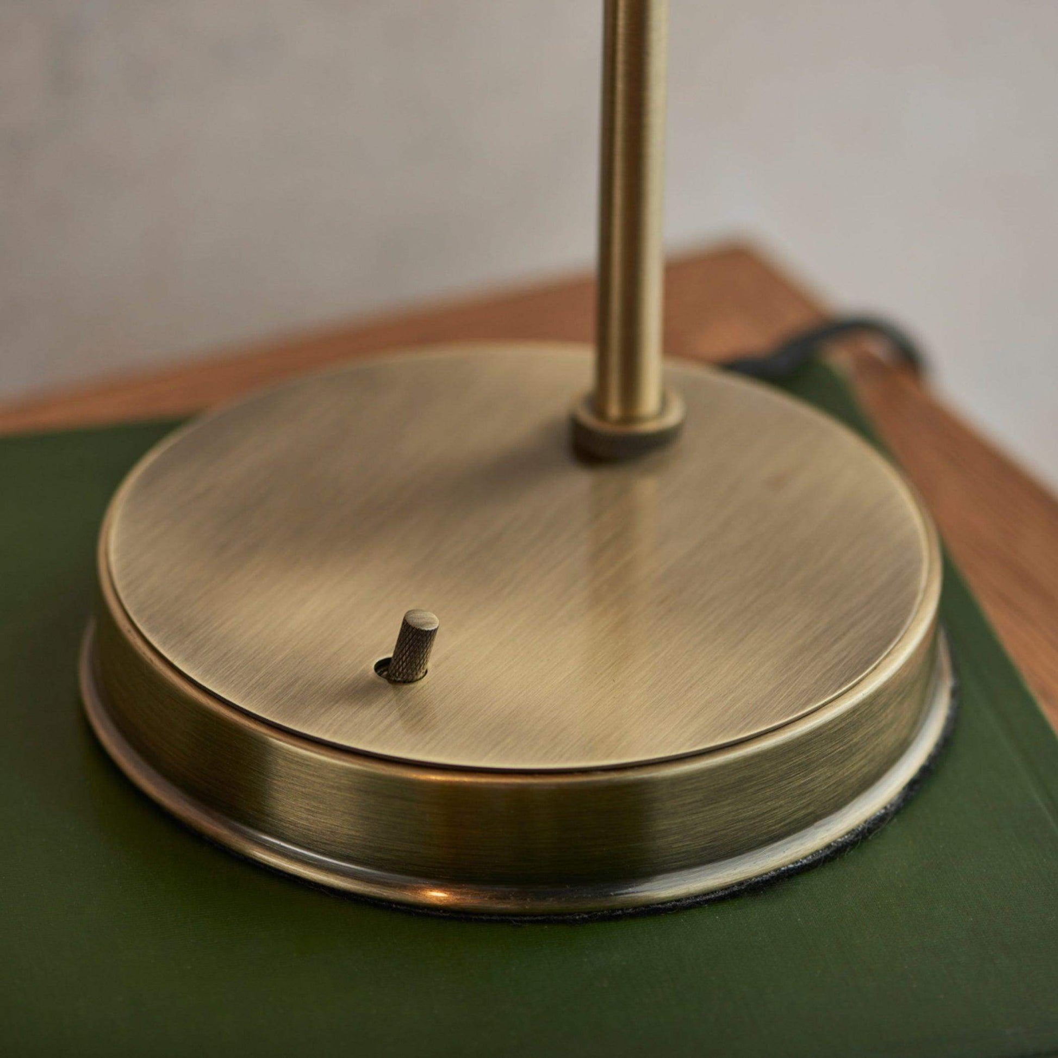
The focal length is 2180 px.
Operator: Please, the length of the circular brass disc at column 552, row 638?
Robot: It's about 6.1 in long.
